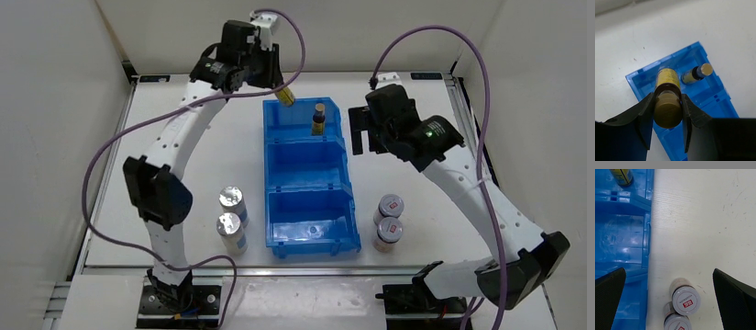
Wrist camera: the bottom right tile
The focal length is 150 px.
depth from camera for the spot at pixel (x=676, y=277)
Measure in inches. I'd estimate 15.8 inches.
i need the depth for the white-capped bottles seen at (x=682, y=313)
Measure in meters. About 0.308 meters.
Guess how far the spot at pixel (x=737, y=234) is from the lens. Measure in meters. About 0.418 meters.
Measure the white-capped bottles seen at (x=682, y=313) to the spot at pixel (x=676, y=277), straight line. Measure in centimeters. ~11.2 centimeters
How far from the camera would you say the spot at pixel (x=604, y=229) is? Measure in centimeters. It's 37.7 centimeters away.
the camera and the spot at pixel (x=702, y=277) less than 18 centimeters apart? No.
